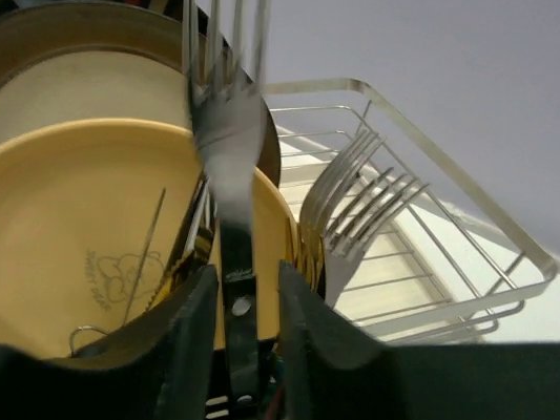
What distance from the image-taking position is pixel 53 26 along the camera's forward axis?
21.2 centimetres

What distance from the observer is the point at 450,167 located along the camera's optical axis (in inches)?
13.97

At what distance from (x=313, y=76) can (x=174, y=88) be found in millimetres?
371

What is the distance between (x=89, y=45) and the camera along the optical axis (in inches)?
8.87

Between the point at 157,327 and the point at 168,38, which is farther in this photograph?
the point at 168,38

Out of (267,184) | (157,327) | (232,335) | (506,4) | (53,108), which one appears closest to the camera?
(157,327)

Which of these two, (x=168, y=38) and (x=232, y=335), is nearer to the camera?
(x=232, y=335)

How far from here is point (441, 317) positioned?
24.5cm

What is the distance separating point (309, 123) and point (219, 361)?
1.707ft

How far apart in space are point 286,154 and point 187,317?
1.601 feet

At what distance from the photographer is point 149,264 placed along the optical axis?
242 mm

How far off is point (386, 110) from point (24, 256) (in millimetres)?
355

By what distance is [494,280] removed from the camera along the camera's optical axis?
17.19 inches

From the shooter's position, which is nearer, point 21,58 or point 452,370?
point 452,370

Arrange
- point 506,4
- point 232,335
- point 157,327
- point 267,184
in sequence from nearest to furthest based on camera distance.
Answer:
1. point 157,327
2. point 232,335
3. point 267,184
4. point 506,4

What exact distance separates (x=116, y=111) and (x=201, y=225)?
5.71 inches

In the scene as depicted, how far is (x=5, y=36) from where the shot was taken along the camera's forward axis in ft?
0.672

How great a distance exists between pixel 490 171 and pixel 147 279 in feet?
1.394

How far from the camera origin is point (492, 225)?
0.527m

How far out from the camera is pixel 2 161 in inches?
6.83

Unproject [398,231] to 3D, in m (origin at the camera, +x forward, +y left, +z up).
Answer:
(0.457, -0.129, -0.024)

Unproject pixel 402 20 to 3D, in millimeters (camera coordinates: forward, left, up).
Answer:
(479, -139, 215)

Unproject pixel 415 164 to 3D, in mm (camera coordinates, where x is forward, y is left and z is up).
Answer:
(558, -178, 60)
